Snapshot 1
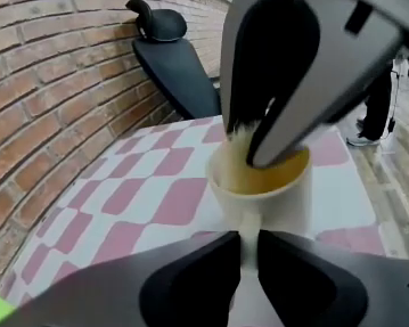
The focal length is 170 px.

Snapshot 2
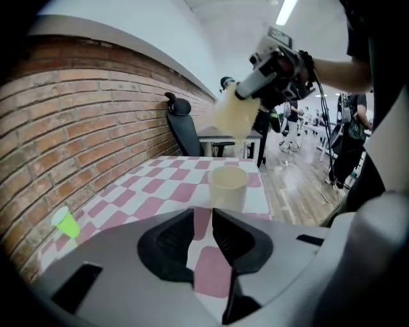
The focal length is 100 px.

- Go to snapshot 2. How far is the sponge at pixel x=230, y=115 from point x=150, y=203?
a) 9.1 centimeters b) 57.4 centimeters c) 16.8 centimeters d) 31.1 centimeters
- d)
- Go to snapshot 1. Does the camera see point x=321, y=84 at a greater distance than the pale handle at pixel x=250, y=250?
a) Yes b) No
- b)
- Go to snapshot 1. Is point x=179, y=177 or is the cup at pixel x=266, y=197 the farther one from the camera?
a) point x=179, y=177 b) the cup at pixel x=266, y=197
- a)
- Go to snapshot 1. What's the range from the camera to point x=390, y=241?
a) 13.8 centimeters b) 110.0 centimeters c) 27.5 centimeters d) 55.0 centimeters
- d)
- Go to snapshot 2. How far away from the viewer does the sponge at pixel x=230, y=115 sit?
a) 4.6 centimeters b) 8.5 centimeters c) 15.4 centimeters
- c)
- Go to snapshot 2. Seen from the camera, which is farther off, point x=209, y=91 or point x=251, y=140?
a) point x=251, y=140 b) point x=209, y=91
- b)
